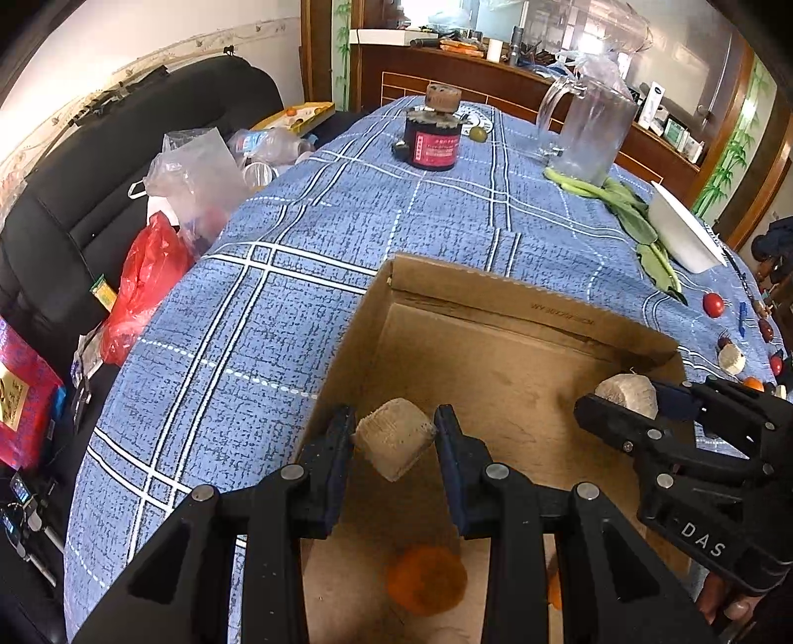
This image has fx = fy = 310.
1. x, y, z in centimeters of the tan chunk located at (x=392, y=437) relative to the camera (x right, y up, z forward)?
(-0.1, -3.4, 9.6)
